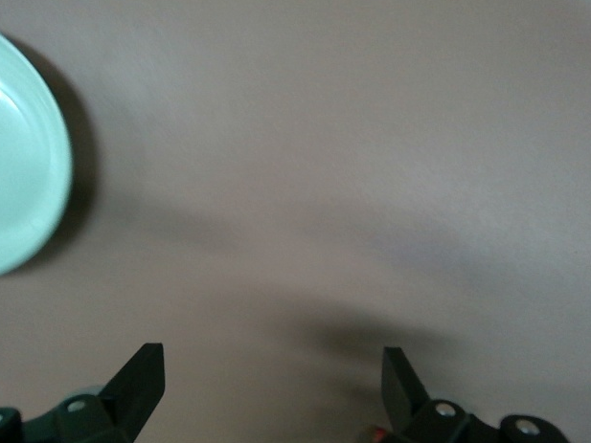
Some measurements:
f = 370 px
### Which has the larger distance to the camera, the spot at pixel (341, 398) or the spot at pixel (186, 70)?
the spot at pixel (341, 398)

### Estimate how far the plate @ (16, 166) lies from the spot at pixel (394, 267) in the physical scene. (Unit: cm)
31.7 centimeters

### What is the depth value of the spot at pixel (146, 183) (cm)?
30.1 centimeters

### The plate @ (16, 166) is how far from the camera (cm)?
29.1 centimeters

